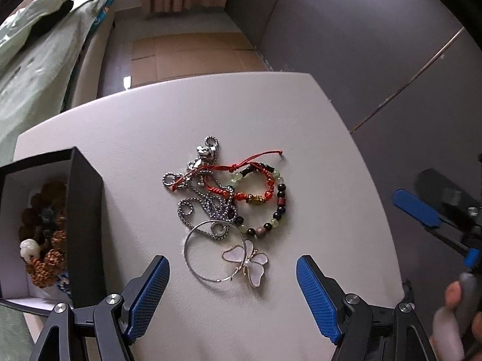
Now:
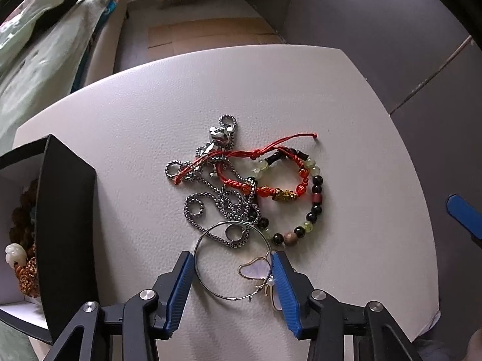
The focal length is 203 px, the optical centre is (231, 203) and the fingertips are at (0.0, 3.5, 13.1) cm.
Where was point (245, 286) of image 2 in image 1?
[227, 269]
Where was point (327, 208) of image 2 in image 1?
[291, 208]
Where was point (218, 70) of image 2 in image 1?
[203, 95]
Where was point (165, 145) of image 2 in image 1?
[161, 159]
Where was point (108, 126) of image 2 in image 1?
[112, 142]
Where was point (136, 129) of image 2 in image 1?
[136, 145]
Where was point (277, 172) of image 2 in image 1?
[250, 181]
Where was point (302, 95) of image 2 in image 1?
[272, 118]
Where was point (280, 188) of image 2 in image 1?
[252, 193]
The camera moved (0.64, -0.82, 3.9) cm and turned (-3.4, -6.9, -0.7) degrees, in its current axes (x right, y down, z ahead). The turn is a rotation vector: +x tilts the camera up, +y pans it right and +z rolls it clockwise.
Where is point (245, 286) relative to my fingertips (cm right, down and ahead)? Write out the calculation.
Same point in image 1: (227, 269)
Lens distortion: small
With the camera's turn undone = (227, 269) rotated by (3.4, 6.9, 0.7) degrees = (251, 256)
Disparity in y = 256 - 286 = -30 px
Pixels from centre = 256 - 203 = 53 px
Depth = (focal length * move down - pixels from centre * move ahead) / disparity = (203 * (-0.82) - 53 * 3.9) / (-30) = (-166.46 - 206.7) / (-30) = -373.16 / (-30) = 12.4 cm
Right of the camera ≈ 0.9 cm
Down from the camera ≈ 5.4 cm
From the fingertips = (right, down, depth) - fingertips = (0.9, 5.4, 12.4) - (0.0, 3.5, 13.1) = (0.9, 1.9, -0.7) cm
Would closing now pinch that exact spot? maybe
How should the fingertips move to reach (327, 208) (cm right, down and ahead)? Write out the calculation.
Same point in image 1: (291, 208)
Lens distortion: small
With the camera's turn undone = (291, 208) rotated by (3.4, 6.9, 0.7) degrees = (319, 197)
Disparity in y = 197 - 208 = -11 px
Pixels from centre = 197 - 203 = -6 px
Depth = (focal length * move down - pixels from centre * move ahead) / disparity = (203 * (-0.82) - (-6) * 3.9) / (-11) = (-166.46 - (-23.4)) / (-11) = -143.06 / (-11) = 13.0 cm
Right of the camera ≈ 6.7 cm
Down from the camera ≈ 0.3 cm
From the fingertips = (right, down, depth) - fingertips = (6.7, 0.3, 13.0) - (0.0, 3.5, 13.1) = (6.7, -3.2, -0.1) cm
Would closing now pinch that exact spot? no
